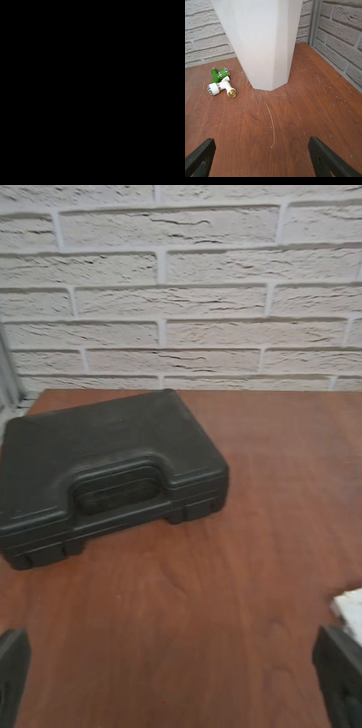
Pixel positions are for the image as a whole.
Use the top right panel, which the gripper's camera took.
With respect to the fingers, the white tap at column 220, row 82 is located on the left.
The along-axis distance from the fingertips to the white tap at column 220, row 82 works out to 250 millimetres.
